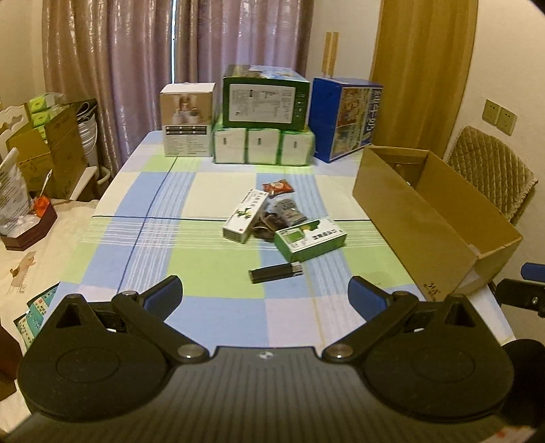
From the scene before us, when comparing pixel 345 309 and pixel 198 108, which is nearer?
pixel 345 309

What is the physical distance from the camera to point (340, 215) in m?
0.51

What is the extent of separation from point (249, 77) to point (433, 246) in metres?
0.50

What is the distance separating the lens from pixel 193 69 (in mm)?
1300

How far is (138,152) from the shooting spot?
0.66 m

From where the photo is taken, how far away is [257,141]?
23.86 inches

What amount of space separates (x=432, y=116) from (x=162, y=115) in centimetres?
100.5

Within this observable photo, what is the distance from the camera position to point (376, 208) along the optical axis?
1.586 ft

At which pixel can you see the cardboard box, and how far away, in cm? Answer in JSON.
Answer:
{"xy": [425, 218], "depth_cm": 34.4}

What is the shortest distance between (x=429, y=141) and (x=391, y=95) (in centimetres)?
31.5

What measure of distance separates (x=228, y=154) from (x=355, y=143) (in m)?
0.40

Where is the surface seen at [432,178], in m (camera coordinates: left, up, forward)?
(-0.421, 0.094, 0.538)

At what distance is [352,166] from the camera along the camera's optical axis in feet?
2.27

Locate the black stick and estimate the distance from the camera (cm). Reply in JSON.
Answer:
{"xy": [275, 272], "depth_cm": 37.5}

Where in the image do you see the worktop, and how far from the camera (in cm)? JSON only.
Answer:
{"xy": [211, 262], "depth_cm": 39.3}

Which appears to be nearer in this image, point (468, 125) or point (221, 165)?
point (221, 165)

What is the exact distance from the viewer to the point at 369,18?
0.65 metres

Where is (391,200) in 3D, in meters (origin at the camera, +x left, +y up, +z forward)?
(-0.231, 0.029, 0.427)

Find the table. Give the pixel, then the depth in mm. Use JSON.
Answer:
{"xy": [143, 238], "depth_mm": 416}

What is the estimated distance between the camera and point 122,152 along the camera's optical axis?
154.6cm

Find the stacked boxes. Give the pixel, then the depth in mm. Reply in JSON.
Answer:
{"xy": [266, 115], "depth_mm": 572}
